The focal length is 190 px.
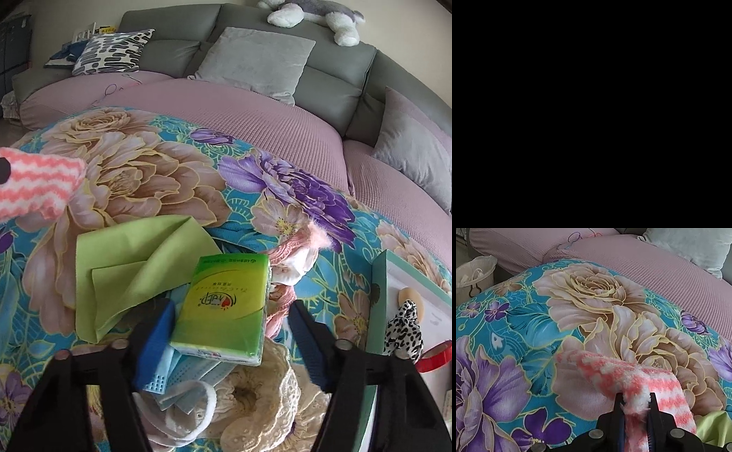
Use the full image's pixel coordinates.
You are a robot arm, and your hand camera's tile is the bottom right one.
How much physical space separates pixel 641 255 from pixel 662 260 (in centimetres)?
7.6

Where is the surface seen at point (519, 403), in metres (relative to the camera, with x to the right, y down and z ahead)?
(-0.086, 0.068, 0.188)

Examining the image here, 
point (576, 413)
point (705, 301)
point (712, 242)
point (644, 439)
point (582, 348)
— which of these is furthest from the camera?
point (712, 242)

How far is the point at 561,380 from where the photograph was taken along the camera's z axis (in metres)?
0.217

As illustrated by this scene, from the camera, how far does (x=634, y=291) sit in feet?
1.248

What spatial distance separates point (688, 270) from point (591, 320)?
0.486m

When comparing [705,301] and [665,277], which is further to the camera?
[665,277]

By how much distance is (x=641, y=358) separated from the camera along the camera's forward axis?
0.258 m

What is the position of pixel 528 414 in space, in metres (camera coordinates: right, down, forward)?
(-0.074, 0.078, 0.181)

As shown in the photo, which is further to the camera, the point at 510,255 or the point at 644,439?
the point at 510,255

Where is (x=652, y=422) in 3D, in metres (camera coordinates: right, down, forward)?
(0.028, 0.041, 0.082)

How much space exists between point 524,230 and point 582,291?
57.4 centimetres

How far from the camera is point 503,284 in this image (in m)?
0.323

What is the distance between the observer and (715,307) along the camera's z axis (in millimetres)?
434

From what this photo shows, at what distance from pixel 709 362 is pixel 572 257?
0.449m

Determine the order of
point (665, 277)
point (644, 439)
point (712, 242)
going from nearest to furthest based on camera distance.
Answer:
point (644, 439) → point (665, 277) → point (712, 242)

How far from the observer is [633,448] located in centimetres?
10.1

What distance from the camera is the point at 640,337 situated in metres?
0.285

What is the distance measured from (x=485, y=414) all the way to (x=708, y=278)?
2.428 ft

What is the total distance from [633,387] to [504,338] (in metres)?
0.198

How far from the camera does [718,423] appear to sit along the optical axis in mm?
177

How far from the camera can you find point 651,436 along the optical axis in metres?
0.076

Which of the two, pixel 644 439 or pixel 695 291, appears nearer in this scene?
pixel 644 439
